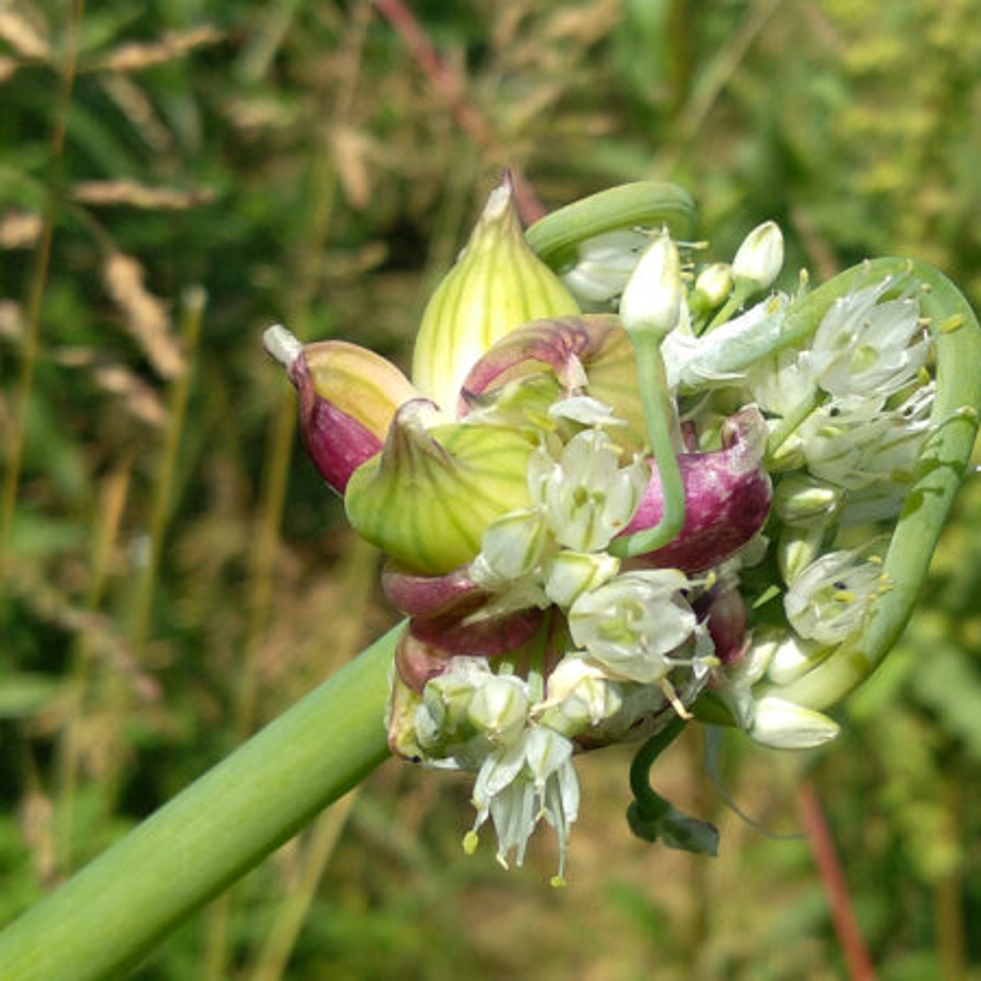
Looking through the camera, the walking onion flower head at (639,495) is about 5 in away.
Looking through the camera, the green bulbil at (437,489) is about 5 in away.
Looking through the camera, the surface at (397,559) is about 5 in away.
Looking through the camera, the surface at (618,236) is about 6 in away.
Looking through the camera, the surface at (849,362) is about 5 in away.
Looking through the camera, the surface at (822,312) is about 5 in away.
